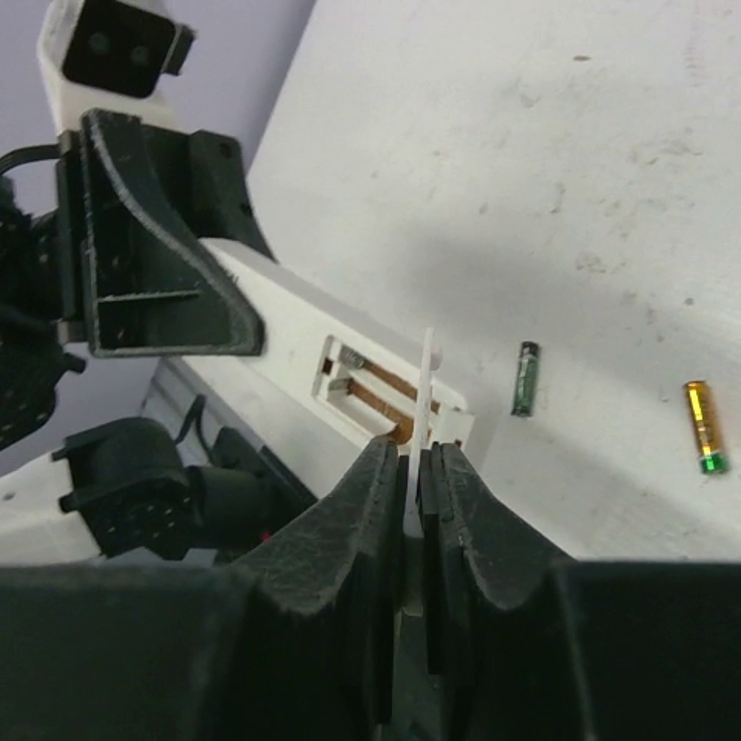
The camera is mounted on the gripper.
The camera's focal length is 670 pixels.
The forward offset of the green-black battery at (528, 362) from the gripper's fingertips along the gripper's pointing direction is 169 millimetres.
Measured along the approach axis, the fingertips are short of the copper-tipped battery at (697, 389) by 110 millimetres.
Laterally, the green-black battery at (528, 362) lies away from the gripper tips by 62 millimetres to the right.
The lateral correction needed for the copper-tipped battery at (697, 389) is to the right.
